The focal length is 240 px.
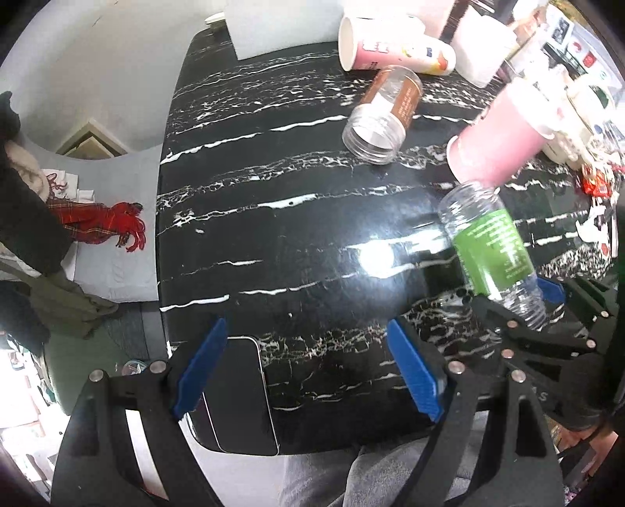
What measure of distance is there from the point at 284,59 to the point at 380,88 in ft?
0.632

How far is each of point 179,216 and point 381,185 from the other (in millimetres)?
227

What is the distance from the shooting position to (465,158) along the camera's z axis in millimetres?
211

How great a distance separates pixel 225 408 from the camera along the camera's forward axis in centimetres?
20.1

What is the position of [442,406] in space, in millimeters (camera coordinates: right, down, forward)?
(45, 53, 58)

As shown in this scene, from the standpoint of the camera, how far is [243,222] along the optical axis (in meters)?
0.241

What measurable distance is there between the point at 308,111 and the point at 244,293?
0.226m

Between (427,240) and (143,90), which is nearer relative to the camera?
(427,240)

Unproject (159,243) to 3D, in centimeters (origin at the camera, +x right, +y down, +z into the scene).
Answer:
(-17.4, -0.8, 24.4)

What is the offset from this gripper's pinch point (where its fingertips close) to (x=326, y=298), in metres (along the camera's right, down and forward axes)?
(0.017, 0.012, 0.092)

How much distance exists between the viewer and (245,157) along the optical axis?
254 millimetres

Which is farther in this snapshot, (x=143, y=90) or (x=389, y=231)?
(x=143, y=90)

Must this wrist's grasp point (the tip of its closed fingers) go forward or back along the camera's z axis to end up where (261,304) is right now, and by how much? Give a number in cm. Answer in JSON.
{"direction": "forward", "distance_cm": 9.4}

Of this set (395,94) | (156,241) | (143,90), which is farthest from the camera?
(143,90)

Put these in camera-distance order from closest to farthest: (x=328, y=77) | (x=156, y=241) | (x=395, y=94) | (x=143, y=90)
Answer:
(x=395, y=94)
(x=156, y=241)
(x=328, y=77)
(x=143, y=90)

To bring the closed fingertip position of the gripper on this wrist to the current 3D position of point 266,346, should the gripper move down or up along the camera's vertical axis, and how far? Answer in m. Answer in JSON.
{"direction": "down", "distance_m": 0.059}

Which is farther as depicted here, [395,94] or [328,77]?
[328,77]

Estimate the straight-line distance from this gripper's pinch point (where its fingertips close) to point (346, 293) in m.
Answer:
0.099

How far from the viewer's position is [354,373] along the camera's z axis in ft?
0.682

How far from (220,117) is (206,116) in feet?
0.085

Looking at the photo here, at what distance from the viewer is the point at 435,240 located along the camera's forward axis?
0.740ft

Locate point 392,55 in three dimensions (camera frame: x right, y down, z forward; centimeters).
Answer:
(10.8, -25.1, 22.0)

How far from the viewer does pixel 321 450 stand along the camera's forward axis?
19.3 cm

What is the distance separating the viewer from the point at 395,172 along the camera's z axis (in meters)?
0.241

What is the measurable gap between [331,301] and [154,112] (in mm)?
766

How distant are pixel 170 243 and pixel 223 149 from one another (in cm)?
12.8

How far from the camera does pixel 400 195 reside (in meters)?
0.236
